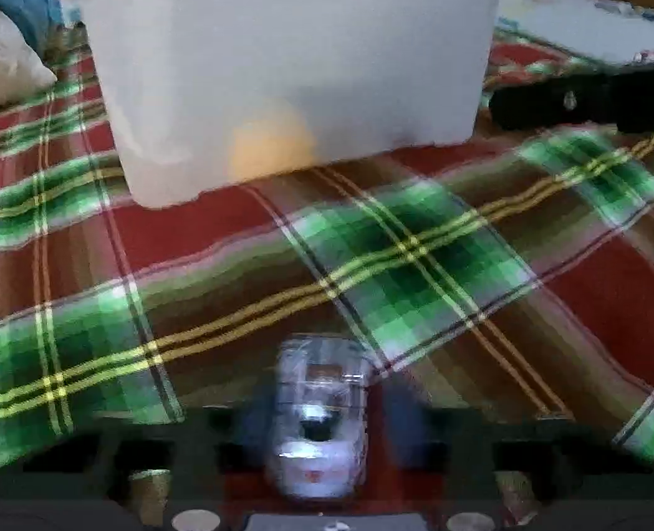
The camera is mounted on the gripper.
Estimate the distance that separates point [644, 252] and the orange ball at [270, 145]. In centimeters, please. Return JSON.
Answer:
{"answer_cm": 20.9}
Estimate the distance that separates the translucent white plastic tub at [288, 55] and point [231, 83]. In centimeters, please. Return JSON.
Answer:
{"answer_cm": 3.1}
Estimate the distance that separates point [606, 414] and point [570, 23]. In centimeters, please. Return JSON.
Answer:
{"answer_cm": 60.4}
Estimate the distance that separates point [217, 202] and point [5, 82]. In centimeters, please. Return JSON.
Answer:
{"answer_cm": 43.0}
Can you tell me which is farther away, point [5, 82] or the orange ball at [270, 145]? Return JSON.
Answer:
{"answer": "point [5, 82]"}
